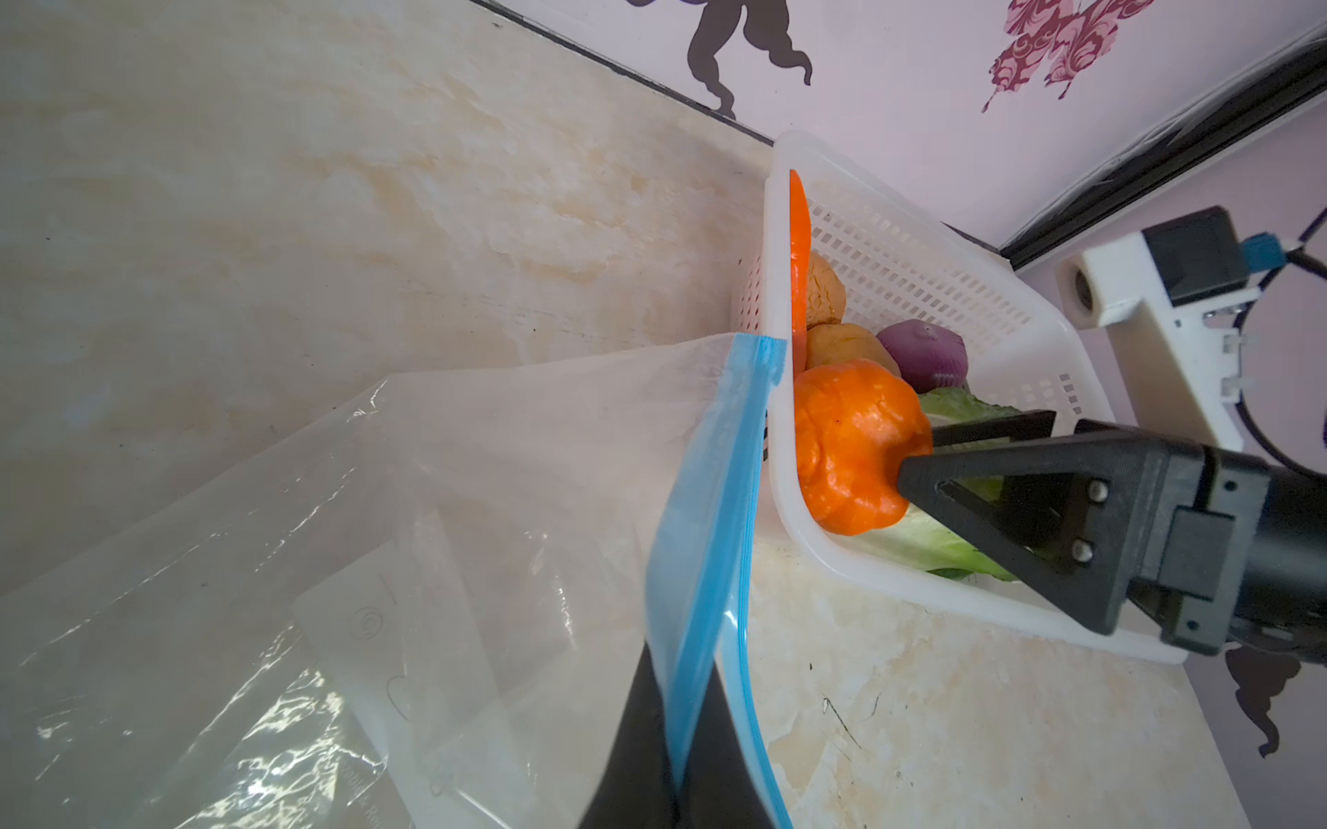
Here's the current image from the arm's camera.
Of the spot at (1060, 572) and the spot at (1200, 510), the spot at (1200, 510) is higher.
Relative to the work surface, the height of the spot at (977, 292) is 8.4 cm.
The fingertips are 15.0 cm off the work surface.
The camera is 24.5 cm above the work surface.
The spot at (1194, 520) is 19.0 cm above the work surface.
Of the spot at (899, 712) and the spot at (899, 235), the spot at (899, 712) is lower.
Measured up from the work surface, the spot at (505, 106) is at 0.0 cm.
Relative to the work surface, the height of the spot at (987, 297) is 8.6 cm.
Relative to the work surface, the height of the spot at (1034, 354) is 7.4 cm.
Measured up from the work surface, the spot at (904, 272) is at 6.7 cm.
